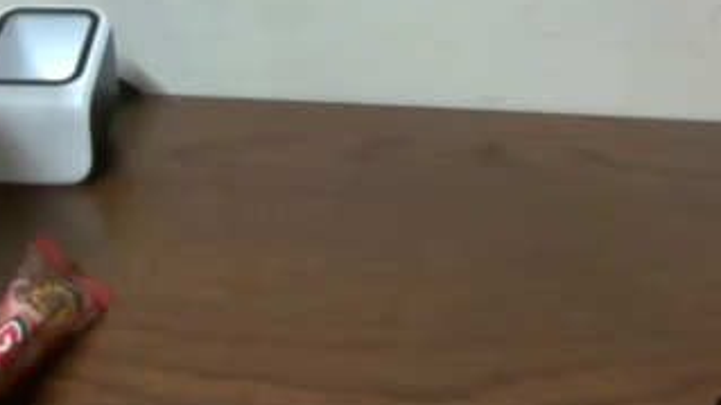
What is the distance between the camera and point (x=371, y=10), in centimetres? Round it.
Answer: 58 cm from the camera.
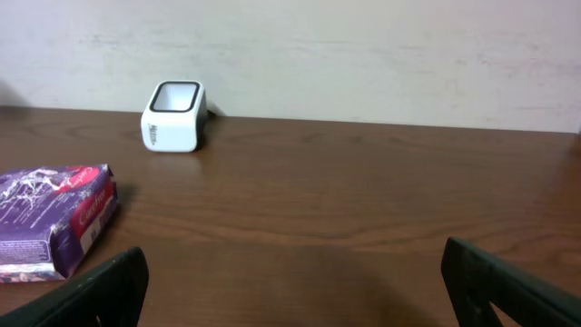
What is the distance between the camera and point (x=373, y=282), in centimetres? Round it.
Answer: 28 cm from the camera.
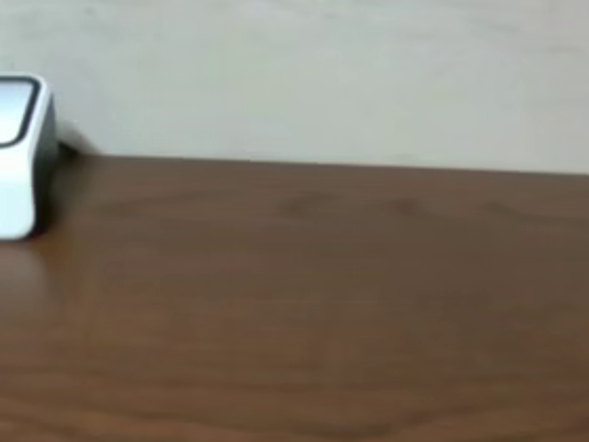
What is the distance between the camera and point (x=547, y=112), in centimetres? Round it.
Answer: 60 cm from the camera.
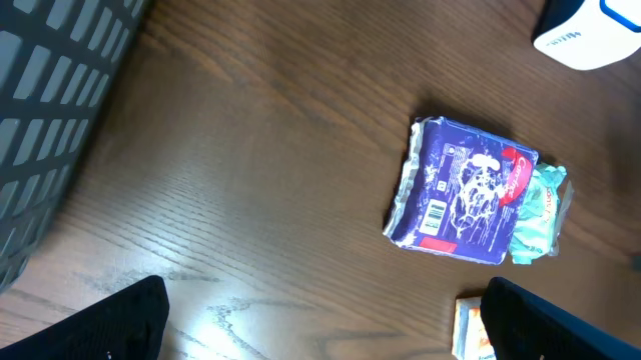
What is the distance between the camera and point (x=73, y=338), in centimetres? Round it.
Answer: 6 cm from the camera.
